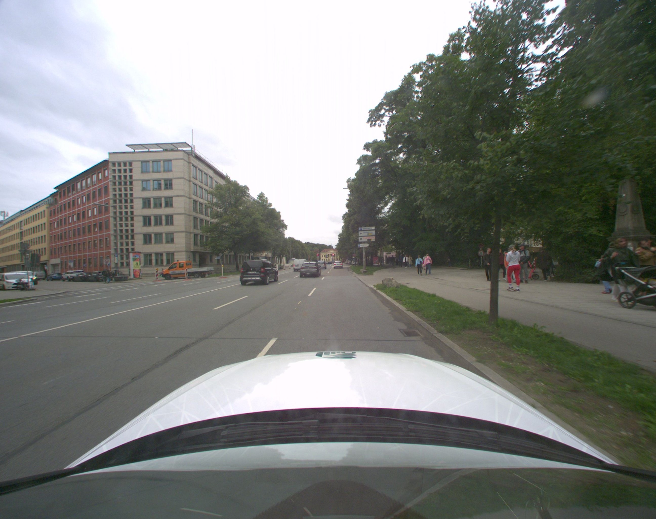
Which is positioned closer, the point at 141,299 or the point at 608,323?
the point at 608,323

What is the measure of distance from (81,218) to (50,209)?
20.6 m

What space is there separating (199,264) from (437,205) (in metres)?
54.7

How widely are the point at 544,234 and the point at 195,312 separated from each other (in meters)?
17.0

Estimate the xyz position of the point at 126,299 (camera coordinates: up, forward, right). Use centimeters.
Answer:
(-197, 1189, -999)

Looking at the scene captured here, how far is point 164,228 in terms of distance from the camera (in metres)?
41.4

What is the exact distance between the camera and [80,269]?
4865cm

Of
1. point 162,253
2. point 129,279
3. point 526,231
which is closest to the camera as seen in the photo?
point 526,231

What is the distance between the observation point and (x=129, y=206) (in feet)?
137

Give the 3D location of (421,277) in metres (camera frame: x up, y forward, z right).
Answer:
(-1.46, 18.92, 6.88)

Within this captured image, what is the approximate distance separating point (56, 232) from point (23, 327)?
7533 cm

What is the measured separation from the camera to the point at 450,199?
5004mm

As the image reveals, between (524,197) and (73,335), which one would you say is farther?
(73,335)

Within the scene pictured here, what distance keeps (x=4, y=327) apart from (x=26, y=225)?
10197 cm

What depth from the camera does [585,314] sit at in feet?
17.5

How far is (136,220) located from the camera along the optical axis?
136 ft

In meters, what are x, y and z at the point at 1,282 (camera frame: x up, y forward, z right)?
(-2.40, 24.14, -32.59)

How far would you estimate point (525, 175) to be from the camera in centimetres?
444

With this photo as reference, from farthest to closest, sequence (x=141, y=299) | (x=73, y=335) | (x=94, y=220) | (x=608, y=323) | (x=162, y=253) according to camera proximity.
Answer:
(x=94, y=220)
(x=162, y=253)
(x=141, y=299)
(x=73, y=335)
(x=608, y=323)

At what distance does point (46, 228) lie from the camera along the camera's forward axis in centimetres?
5890

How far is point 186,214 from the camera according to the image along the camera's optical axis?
138ft

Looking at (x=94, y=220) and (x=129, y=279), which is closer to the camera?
(x=129, y=279)

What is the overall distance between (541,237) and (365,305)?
11804mm
